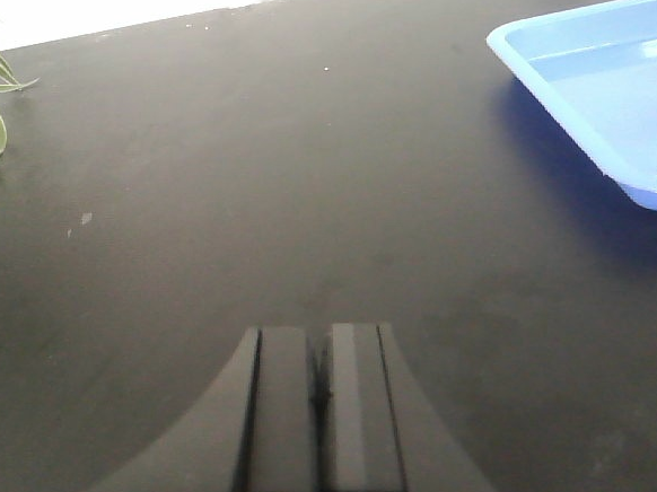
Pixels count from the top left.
closest to lens, the spot at <242, 312> or the spot at <397, 392>: The spot at <397, 392>
the spot at <151, 239> z distance from camera: 14.6 in
distance camera to the spot at <487, 178>: 14.0 in
depth at the spot at <51, 225>: 15.9 in
the spot at <638, 86> camera depth: 16.1 in
depth at the spot at <485, 464>: 8.6 in
